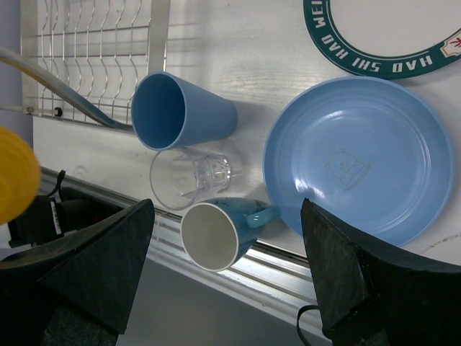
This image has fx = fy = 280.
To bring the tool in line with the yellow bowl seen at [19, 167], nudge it left.
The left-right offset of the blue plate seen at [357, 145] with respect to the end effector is 14 cm right.
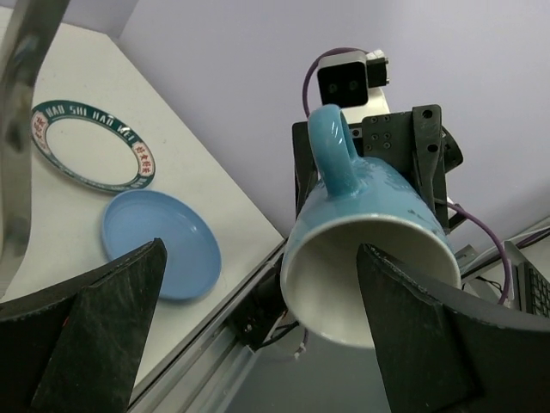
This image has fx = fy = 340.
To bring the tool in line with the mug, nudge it right.
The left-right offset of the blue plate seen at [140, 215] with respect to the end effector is 21 cm left.
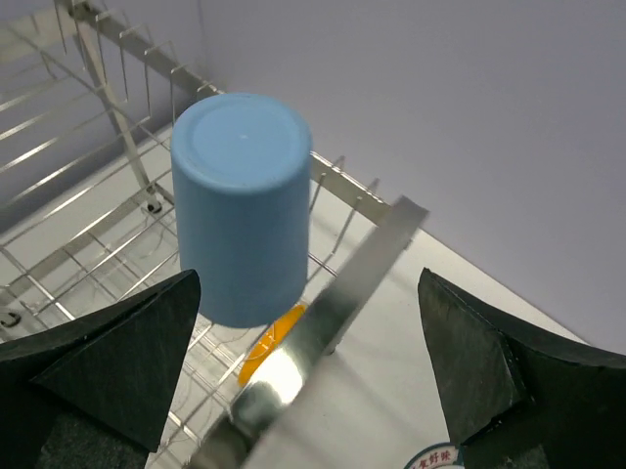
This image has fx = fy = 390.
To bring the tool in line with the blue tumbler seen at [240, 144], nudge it left.
